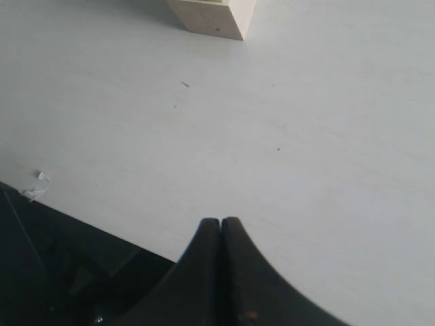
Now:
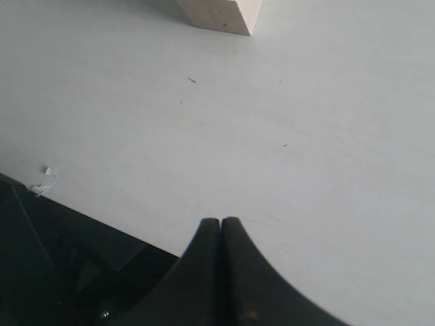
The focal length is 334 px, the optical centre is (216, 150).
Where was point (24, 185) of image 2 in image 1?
[16, 190]
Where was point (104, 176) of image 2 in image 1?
[97, 181]
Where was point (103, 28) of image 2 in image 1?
[96, 32]
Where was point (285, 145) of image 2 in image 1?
[278, 149]
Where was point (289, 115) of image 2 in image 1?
[282, 118]
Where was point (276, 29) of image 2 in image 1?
[269, 33]
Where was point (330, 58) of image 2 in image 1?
[322, 62]
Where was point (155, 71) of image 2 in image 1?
[149, 75]
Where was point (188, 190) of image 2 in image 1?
[182, 194]
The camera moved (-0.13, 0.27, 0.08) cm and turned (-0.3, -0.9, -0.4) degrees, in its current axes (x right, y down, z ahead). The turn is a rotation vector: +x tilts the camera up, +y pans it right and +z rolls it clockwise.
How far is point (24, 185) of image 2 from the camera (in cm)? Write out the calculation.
Same point in image 1: (16, 190)
Lens distortion: small
With the camera's turn undone = (16, 190) rotated by (0.3, 0.9, 0.4) degrees = (23, 187)
Shift in y = 187 − 185 = 2 px, too small to triangulate
Depth ≈ 48.9 cm
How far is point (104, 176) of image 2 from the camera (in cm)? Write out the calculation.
Same point in image 1: (97, 181)
Lens distortion: small
With the camera's turn undone = (97, 181) rotated by (0.3, 0.9, 0.4) degrees = (103, 178)
Shift in y = 178 − 176 = 2 px, too small to triangulate
Depth ≈ 46.1 cm
